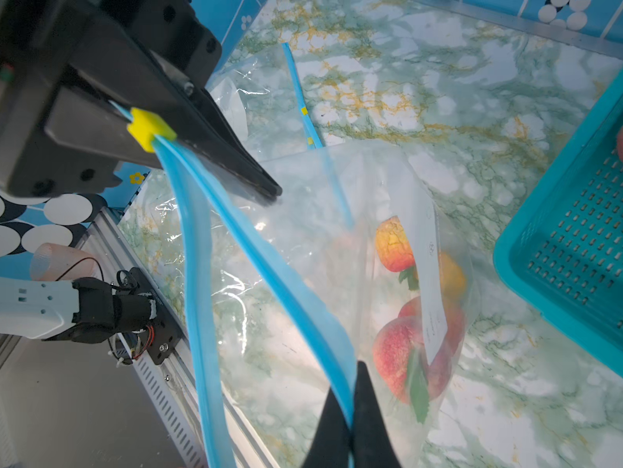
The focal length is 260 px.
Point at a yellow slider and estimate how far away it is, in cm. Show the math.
Pixel: (150, 128)
Edge pixels: (135, 139), (160, 117)
Size in the image = sqrt((160 - 135)^2 + (139 - 117)^2) = 33 px
True size ≈ 1.2 cm
Depth = focal length * true size / size in the image = 260 * 1.2 / 33 = 9.5 cm
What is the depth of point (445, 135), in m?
0.403
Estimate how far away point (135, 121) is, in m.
0.100
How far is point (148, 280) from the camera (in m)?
0.521
